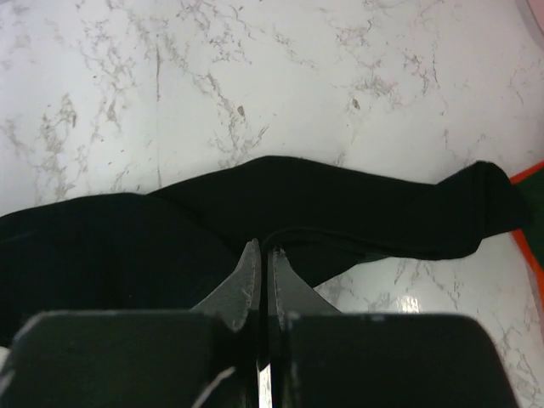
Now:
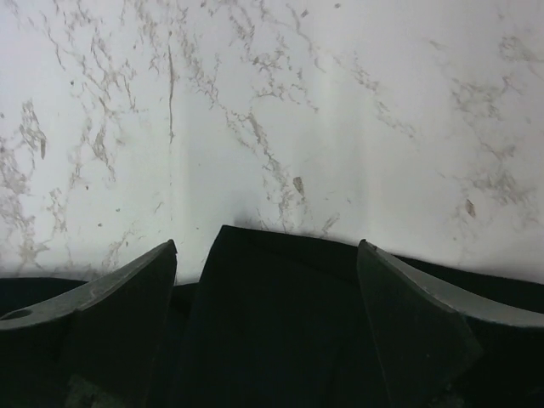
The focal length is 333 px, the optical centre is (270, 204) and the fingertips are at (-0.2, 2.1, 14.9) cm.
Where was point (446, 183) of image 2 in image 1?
[338, 91]
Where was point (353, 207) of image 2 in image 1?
[277, 118]
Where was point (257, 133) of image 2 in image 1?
[213, 84]
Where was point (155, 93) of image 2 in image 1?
[148, 73]
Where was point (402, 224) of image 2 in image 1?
[311, 123]
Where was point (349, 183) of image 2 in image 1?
[274, 103]
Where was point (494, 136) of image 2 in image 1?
[366, 56]
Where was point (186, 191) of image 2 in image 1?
[167, 130]
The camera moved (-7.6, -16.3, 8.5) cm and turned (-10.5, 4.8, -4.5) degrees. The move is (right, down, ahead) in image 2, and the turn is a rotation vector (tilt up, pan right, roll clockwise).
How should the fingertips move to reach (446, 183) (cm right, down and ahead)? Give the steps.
Same point in image 1: (338, 91)
Lens distortion: small
Without the rotation = (338, 91) rotated by (10.5, -4.8, 4.5) degrees = (325, 25)
Parallax in y = 25 - 183 = -158 px
Pixels from centre = 25 - 204 = -179 px
Depth = (focal length × move down - pixels from centre × move ahead) / parallax = (333 × (-16.3) - (-179) × 8.5) / (-158) = (-5427.9 - (-1521.5)) / (-158) = -3906.4 / (-158) = 24.7 cm
Right of the camera ≈ 13.2 cm
Down from the camera ≈ -1.6 cm
Offset = (right, down, depth) - fingertips = (13.2, -1.6, 24.7) - (-0.2, 2.1, 14.9) = (13.4, -3.7, 9.8) cm
Is that point where the fingertips would close? no
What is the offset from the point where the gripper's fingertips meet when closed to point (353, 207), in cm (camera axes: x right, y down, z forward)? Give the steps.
Same point in image 1: (277, 118)
Lens distortion: small
Without the rotation = (277, 118) rotated by (10.5, -4.8, 4.5) degrees = (258, 49)
Parallax in y = 49 - 207 = -158 px
Pixels from centre = 49 - 204 = -155 px
Depth = (focal length × move down - pixels from centre × move ahead) / parallax = (333 × (-16.3) - (-155) × 8.5) / (-158) = (-5427.9 - (-1317.5)) / (-158) = -4110.4 / (-158) = 26.0 cm
Right of the camera = (x - centre x) × depth / focal length = (353 - 270) × 26.0 / 333 = 6.5 cm
Down from the camera = (y - centre y) × depth / focal length = (207 - 204) × 26.0 / 333 = 0.2 cm
Offset = (right, down, depth) - fingertips = (6.5, 0.2, 26.0) - (-0.2, 2.1, 14.9) = (6.7, -1.9, 11.1) cm
Is that point where the fingertips would close? no
